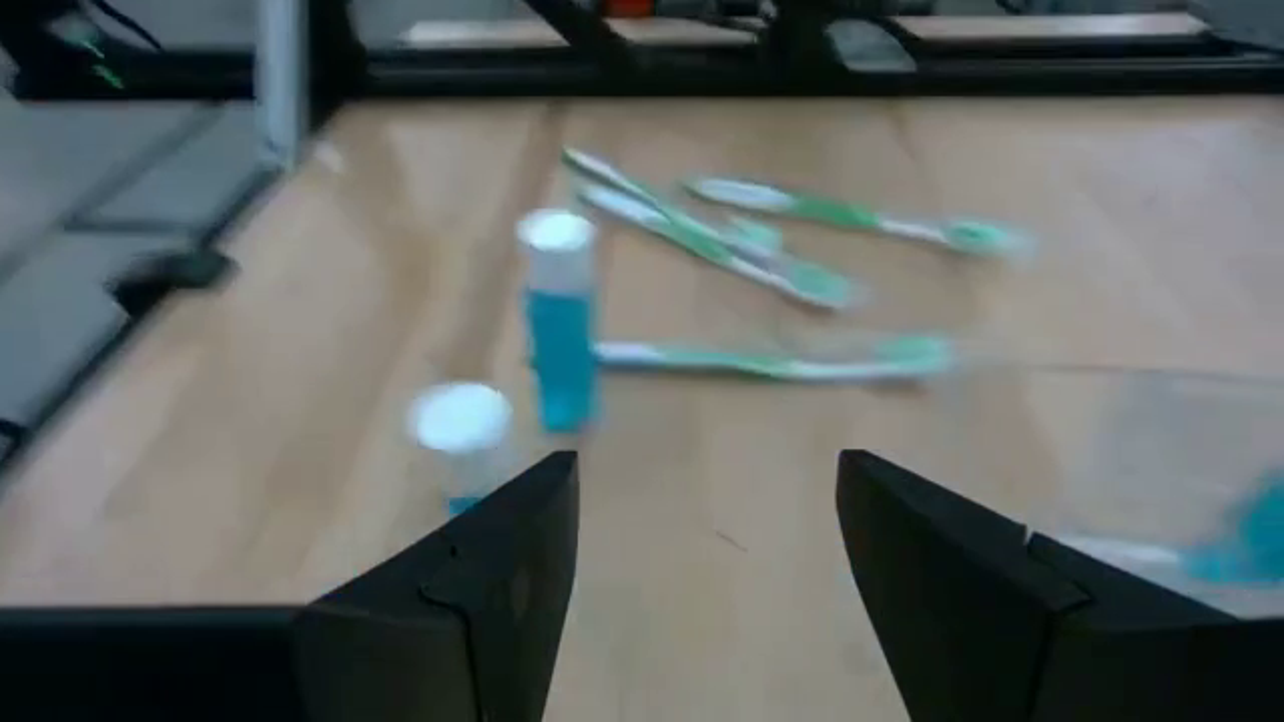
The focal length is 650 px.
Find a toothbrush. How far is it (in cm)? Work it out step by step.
Location: (970, 237)
Edge pixels: (689, 181), (1026, 248)
Span in the image = √((1026 - 689)² + (248 - 181)²) = 344 px
Actual span ≈ 19.4 cm
Depth = focal length · actual span / span in the image = 650 · 19.4 / 344 = 36.7 cm
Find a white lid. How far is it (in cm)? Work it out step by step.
Location: (462, 412)
Edge pixels: (410, 419), (510, 419)
Span in the image = 510 - 410 = 100 px
Actual span ≈ 2.5 cm
Depth = focal length · actual span / span in the image = 650 · 2.5 / 100 = 16.2 cm
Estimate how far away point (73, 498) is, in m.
0.252
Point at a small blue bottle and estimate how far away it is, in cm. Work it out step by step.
Location: (554, 231)
Edge pixels: (528, 320), (592, 320)
Span in the image = 592 - 528 = 64 px
Actual span ≈ 2.3 cm
Depth = focal length · actual span / span in the image = 650 · 2.3 / 64 = 23.4 cm
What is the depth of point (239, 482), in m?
0.255
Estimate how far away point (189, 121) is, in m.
0.511
